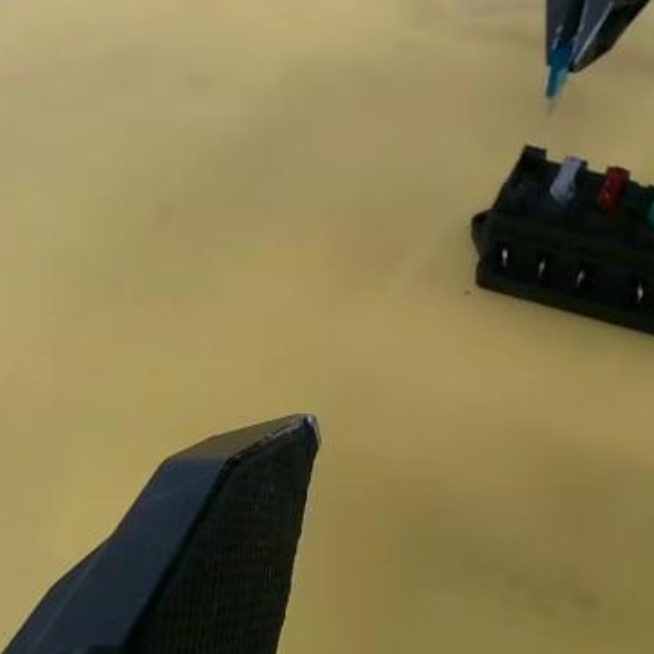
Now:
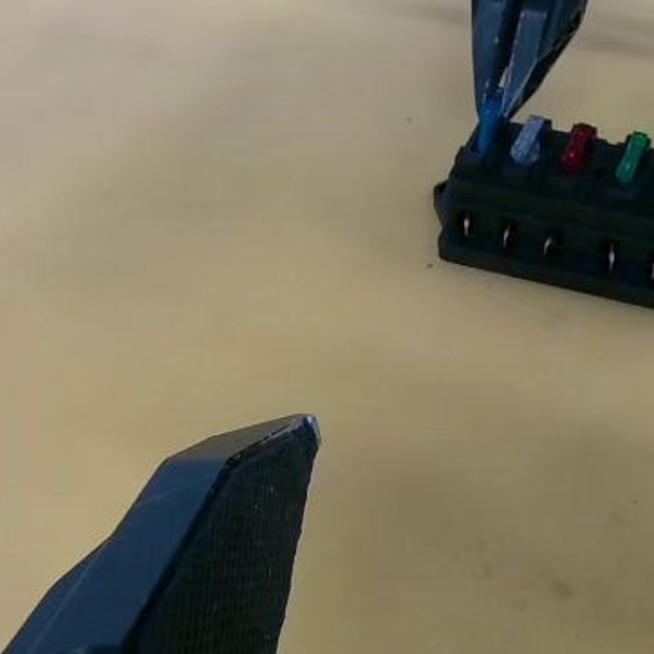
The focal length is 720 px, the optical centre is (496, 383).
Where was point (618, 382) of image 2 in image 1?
[642, 409]
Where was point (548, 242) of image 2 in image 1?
[580, 276]
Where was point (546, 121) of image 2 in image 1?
[583, 163]
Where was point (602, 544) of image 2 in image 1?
[627, 559]
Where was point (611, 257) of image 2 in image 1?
[639, 292]
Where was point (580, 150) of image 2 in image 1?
[615, 192]
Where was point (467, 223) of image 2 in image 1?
[505, 254]
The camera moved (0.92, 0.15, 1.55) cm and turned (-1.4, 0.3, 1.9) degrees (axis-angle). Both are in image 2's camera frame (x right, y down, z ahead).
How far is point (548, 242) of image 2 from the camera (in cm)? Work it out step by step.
Match in image 1: (580, 276)
Lens distortion: small
Without the rotation = (580, 276) rotated by (1.4, -0.3, -1.9) degrees = (573, 255)
Shift in x = 573 − 548 = 25 px
Pixels from centre = 573 − 496 = 77 px
Depth = (focal length × move right − pixels from centre × move ahead) ÷ shift = (720 × 0.92 − 77 × 1.55) ÷ 25 = (662.4 − 119.35) ÷ 25 = 543.05 ÷ 25 = 21.7 cm
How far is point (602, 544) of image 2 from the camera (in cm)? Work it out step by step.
Match in image 1: (627, 559)
Lens distortion: small
Without the rotation = (627, 559) rotated by (1.4, -0.3, -1.9) degrees = (628, 536)
Shift in x = 628 − 602 = 26 px
Pixels from centre = 628 − 496 = 132 px
Depth = (focal length × move right − pixels from centre × move ahead) ÷ shift = (720 × 0.92 − 132 × 1.55) ÷ 26 = (662.4 − 204.6) ÷ 26 = 457.8 ÷ 26 = 17.6 cm
